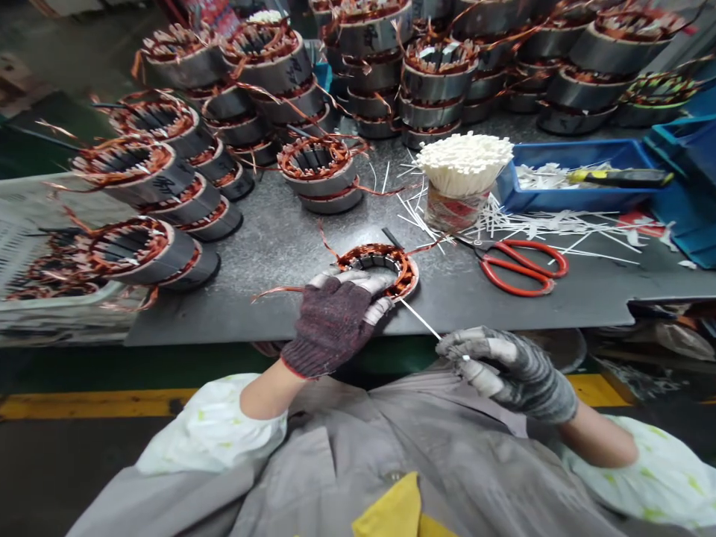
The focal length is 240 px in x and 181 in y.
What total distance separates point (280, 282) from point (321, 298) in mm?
153

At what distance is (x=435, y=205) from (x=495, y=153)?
104 millimetres

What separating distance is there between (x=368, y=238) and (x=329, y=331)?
23.4 centimetres

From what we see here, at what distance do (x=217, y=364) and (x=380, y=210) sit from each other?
4.722 ft

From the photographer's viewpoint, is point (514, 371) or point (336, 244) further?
point (336, 244)

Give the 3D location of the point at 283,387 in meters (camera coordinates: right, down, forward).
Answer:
(-0.075, 0.158, 0.240)

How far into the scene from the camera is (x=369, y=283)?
253 mm

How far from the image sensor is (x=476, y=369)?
20.6 centimetres

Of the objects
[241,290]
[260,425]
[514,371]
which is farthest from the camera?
[241,290]

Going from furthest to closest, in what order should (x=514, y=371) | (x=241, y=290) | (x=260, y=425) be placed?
(x=241, y=290), (x=260, y=425), (x=514, y=371)

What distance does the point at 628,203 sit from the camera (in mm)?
352

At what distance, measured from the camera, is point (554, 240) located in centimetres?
36.1

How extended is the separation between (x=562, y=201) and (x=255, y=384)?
53.2cm

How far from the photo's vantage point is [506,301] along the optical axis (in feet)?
1.060

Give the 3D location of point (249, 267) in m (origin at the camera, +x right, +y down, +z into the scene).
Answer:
(-0.185, -0.003, 0.413)

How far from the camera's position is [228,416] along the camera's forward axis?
242mm

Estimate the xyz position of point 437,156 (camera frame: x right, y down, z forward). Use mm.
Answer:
(93, -174, 274)

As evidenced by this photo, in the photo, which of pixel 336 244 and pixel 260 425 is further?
pixel 336 244

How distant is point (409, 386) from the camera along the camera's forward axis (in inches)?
16.83

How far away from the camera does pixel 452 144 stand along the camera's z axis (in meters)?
0.281

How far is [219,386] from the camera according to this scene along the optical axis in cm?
29.0

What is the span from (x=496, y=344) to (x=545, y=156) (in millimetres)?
461
